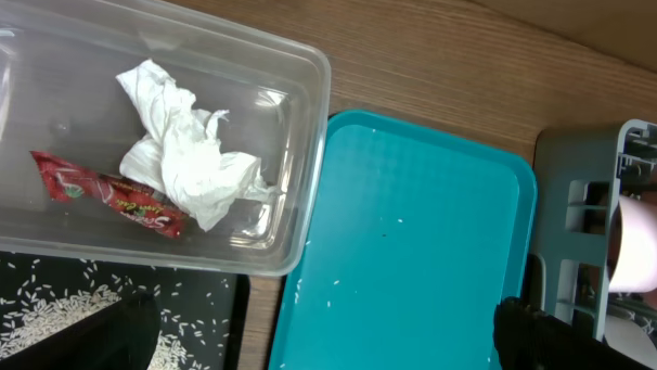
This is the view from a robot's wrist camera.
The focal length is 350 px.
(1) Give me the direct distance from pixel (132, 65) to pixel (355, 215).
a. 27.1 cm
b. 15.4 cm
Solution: a
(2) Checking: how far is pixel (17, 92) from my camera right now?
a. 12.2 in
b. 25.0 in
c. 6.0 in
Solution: a
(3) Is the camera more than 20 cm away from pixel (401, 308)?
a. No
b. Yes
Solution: b
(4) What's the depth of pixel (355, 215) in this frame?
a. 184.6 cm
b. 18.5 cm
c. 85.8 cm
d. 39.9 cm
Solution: d
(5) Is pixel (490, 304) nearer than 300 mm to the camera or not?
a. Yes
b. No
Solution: b
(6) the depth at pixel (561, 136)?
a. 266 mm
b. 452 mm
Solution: b
